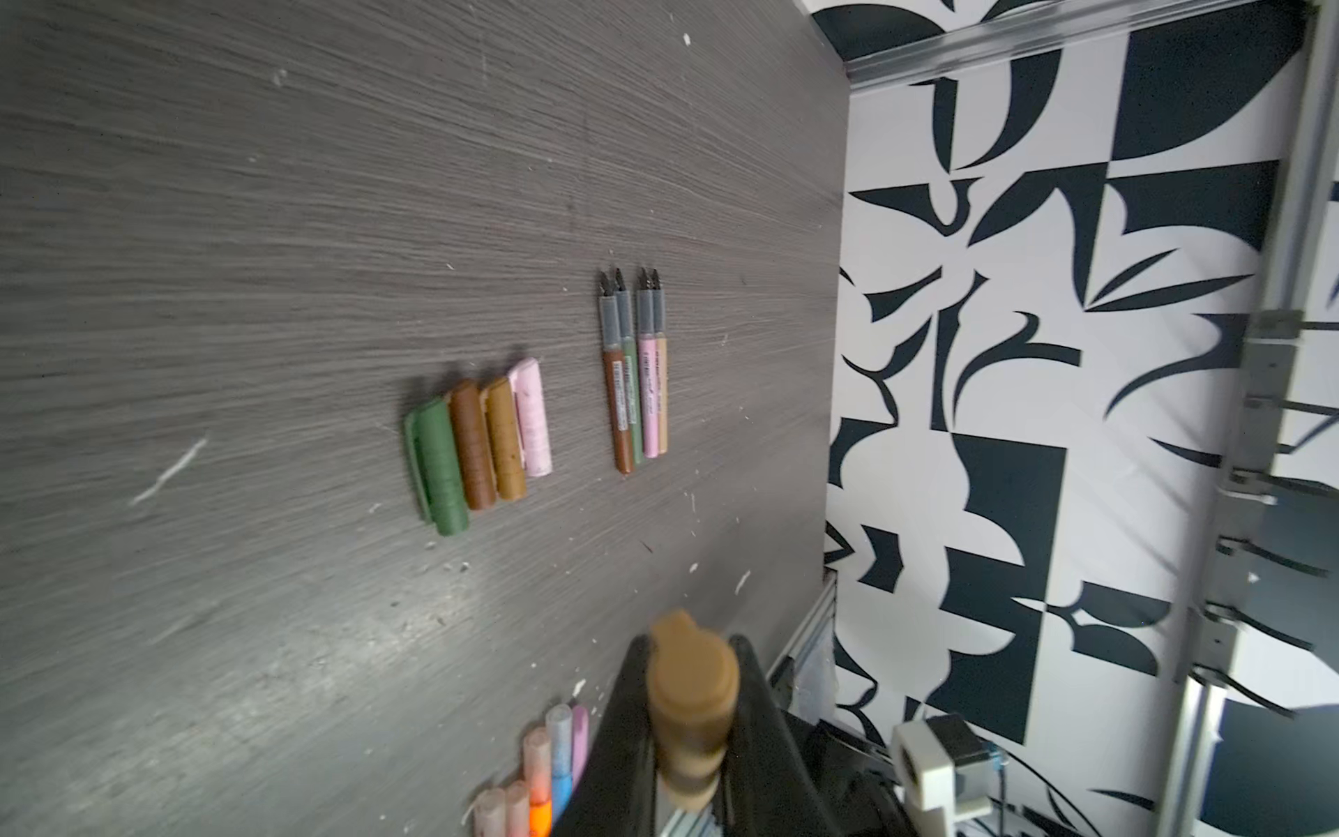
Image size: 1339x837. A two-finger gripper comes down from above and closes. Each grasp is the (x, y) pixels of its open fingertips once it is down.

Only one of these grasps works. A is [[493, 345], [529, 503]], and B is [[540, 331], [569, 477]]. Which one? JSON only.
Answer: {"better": "A", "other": "misses"}

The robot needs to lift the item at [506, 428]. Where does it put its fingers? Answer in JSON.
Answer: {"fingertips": [[384, 482], [551, 411]]}

